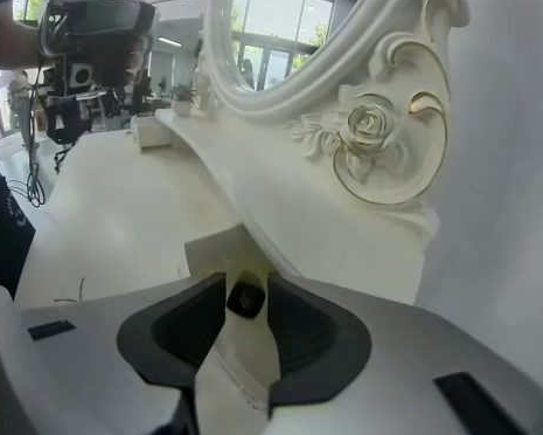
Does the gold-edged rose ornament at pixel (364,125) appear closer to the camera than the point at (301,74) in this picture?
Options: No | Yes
Yes

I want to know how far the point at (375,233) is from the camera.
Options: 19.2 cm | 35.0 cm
19.2 cm

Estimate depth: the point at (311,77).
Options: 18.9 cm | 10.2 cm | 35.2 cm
18.9 cm

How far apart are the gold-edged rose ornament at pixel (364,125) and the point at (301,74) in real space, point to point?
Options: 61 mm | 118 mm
118 mm

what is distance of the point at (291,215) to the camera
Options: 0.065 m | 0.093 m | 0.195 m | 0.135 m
0.195 m

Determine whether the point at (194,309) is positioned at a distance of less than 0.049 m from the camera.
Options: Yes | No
No

